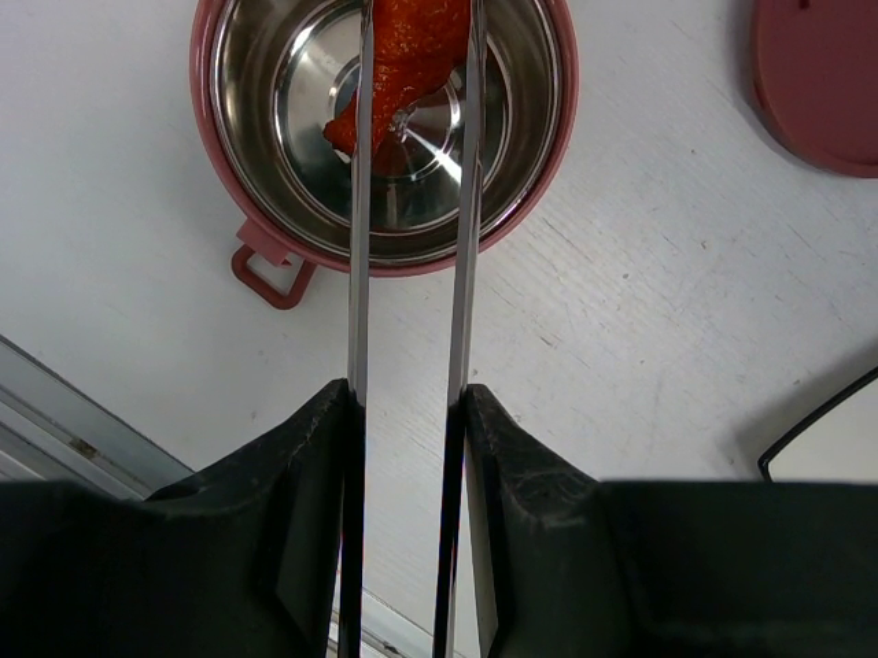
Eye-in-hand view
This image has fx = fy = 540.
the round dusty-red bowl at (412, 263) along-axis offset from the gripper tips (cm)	7.5
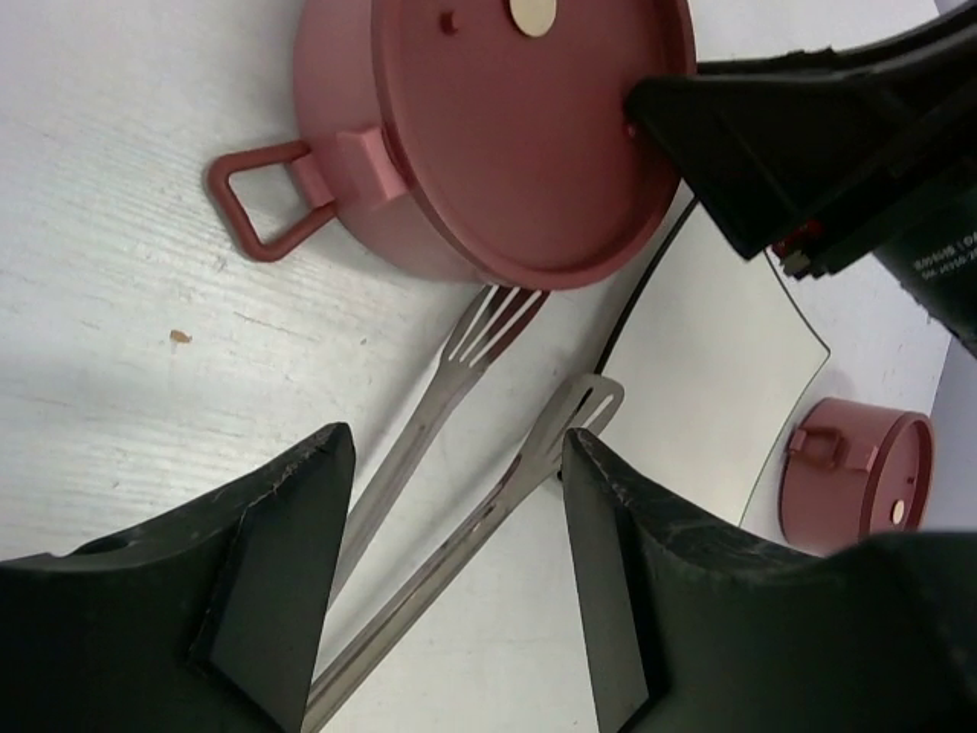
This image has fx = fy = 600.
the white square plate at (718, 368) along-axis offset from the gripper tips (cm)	18.1
